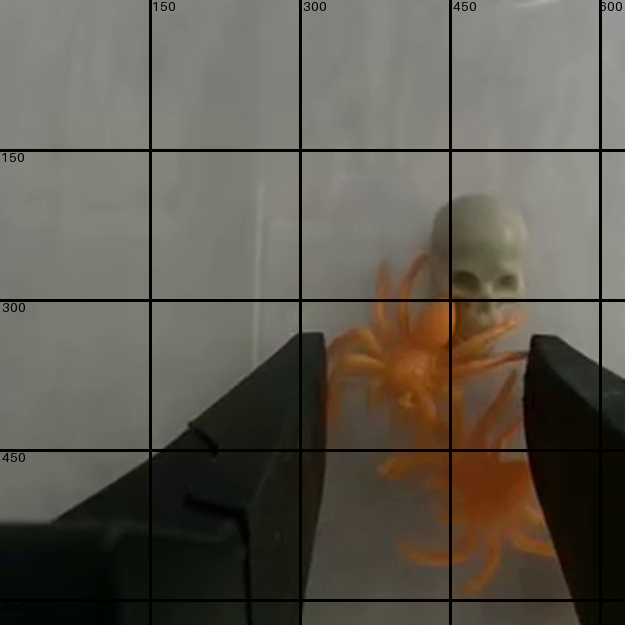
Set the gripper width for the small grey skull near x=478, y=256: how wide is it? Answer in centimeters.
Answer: 1.6
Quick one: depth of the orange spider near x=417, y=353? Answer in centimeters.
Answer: 11.2
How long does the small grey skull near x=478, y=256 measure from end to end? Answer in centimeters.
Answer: 2.3
